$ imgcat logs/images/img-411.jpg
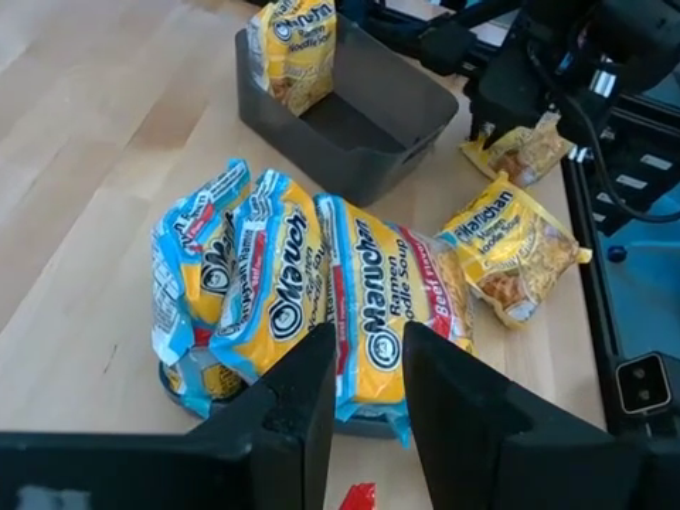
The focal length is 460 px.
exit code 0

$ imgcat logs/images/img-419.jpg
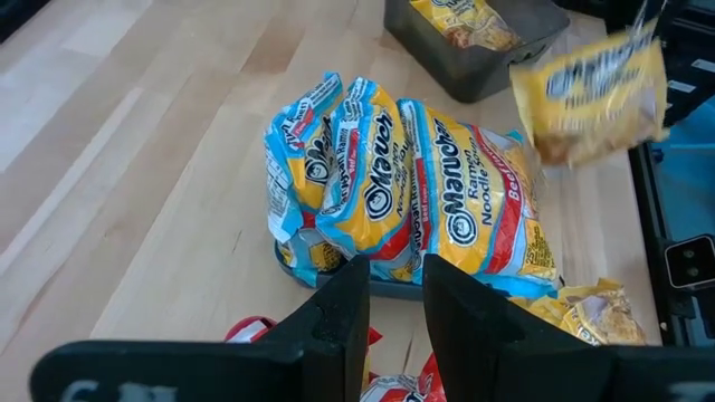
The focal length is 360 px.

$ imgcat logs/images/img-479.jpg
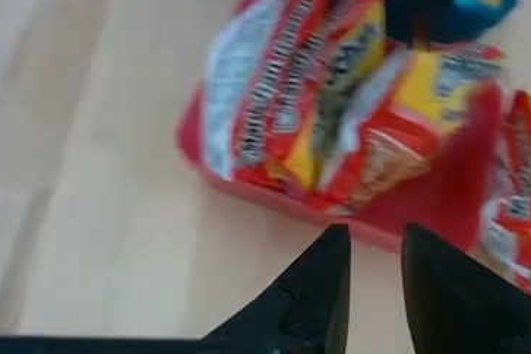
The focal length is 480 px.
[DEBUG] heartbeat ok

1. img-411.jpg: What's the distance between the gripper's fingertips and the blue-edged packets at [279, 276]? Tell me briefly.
Approximately 120 millimetres.
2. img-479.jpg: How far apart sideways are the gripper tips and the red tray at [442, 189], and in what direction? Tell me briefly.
69 millimetres to the right, approximately.
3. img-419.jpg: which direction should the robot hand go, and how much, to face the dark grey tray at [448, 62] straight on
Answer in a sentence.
88 millimetres to the right and 69 millimetres up should do it.
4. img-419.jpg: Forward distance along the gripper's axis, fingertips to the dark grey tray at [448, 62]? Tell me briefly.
343 millimetres from the fingertips.
